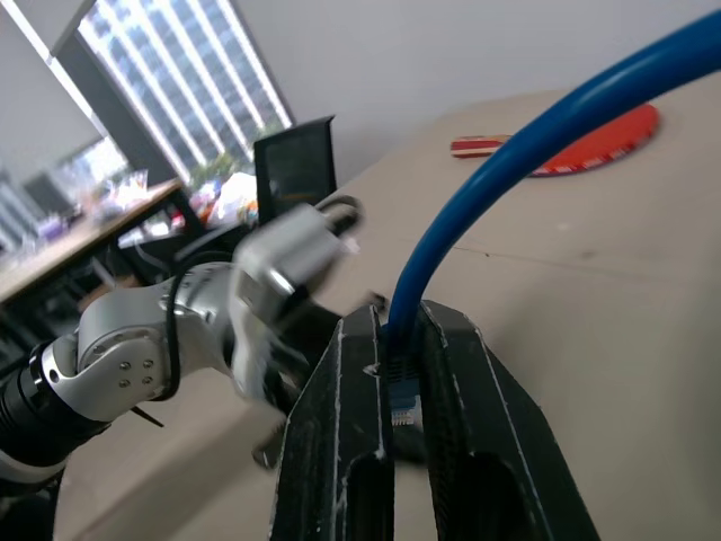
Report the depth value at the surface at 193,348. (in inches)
That's 10.7 in.
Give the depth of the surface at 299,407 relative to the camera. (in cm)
About 6.8 cm.
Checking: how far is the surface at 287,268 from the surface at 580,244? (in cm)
About 24.7 cm, straight-line.
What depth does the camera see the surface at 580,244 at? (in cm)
The camera is 33.0 cm from the surface at 580,244.
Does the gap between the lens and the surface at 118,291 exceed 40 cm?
no
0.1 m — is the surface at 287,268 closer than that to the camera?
no
